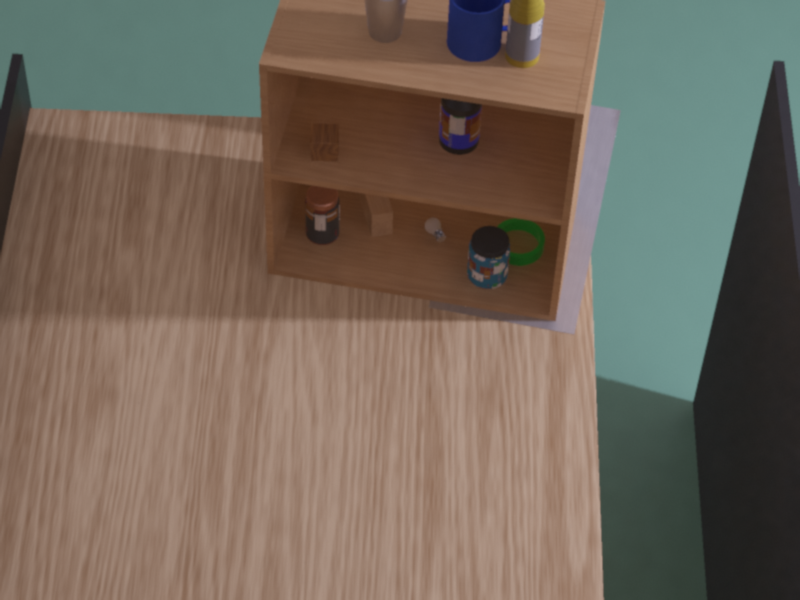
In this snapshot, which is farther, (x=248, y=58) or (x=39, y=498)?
(x=248, y=58)

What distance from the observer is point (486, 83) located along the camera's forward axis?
322.9 cm

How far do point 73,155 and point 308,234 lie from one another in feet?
1.645

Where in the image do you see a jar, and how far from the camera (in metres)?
(322, 215), 3.615 metres

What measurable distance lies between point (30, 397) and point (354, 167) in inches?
26.89

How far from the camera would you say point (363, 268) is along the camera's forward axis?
3.655 meters

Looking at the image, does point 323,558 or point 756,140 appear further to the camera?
point 756,140

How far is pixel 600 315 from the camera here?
15.631 feet

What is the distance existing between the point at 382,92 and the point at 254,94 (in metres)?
1.660

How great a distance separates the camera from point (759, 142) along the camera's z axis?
12.707 feet

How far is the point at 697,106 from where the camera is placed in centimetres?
520.0

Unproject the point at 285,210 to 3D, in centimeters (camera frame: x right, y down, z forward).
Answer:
(-20.7, -16.2, 366.1)

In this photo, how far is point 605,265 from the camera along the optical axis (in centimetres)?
486.0

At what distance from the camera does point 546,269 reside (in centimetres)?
366.4

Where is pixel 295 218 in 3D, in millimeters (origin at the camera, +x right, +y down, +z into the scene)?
(-193, -150, 3725)

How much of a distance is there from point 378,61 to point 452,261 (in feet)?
1.764

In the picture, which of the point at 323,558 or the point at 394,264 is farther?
the point at 394,264

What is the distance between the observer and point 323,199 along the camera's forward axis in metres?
3.608
